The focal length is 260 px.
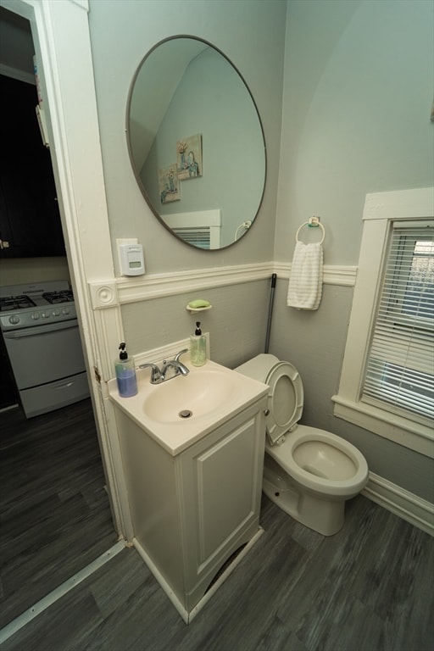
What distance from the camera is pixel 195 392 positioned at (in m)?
1.21

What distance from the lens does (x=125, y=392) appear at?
102cm

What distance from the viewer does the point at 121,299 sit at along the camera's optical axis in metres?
1.03

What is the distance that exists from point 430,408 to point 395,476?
1.46 feet

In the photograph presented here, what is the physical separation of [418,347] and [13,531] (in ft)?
7.41

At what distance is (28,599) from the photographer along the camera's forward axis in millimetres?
1106

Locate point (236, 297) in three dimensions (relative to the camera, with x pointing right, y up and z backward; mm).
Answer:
(110, 159, -1517)

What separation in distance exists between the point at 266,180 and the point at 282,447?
1.48 metres

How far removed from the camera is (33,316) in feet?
6.61

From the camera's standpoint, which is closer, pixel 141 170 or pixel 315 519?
pixel 141 170

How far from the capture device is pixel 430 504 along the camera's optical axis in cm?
135

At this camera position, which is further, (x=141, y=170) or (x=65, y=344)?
(x=65, y=344)

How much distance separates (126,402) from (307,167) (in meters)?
1.47

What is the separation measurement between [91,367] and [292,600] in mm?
1281

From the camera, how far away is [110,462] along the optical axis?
116cm

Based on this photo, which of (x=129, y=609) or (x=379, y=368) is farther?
(x=379, y=368)

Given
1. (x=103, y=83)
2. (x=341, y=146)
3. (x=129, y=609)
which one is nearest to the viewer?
(x=103, y=83)

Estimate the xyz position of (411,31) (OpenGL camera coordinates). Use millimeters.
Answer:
(760, 1147, -1028)

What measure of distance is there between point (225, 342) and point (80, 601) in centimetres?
130

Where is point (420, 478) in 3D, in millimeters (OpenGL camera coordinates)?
(1046, -785, -1352)

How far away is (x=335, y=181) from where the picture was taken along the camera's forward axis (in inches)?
52.3

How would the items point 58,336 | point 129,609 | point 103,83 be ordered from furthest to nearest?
point 58,336 > point 129,609 > point 103,83

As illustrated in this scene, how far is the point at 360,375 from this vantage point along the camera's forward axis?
145cm
